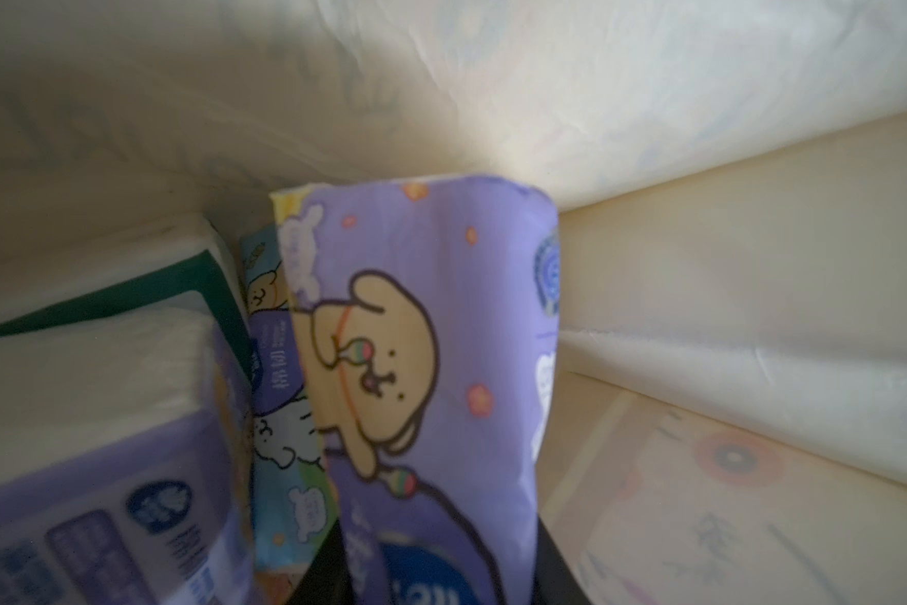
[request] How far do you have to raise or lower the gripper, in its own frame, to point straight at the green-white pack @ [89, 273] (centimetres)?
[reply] up by 4.8
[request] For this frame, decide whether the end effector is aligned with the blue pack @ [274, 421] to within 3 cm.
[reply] No
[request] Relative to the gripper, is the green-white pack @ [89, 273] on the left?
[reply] Yes
